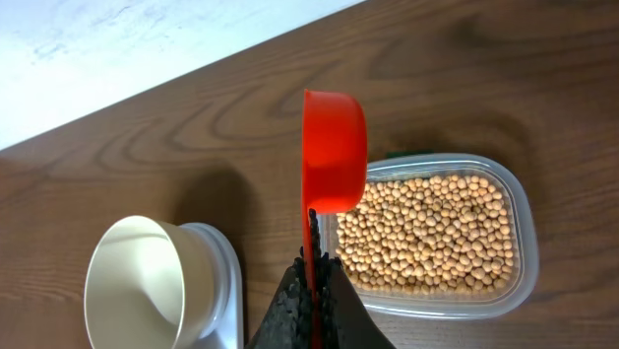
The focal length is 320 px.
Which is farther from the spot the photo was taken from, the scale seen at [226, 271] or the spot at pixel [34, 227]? spot at pixel [34, 227]
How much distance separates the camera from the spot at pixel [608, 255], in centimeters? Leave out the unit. 24.6
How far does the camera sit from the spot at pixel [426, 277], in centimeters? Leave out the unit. 25.1
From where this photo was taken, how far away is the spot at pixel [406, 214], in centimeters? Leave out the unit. 26.6
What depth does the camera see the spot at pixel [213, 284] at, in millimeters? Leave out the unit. 356
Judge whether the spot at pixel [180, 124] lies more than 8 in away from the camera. Yes
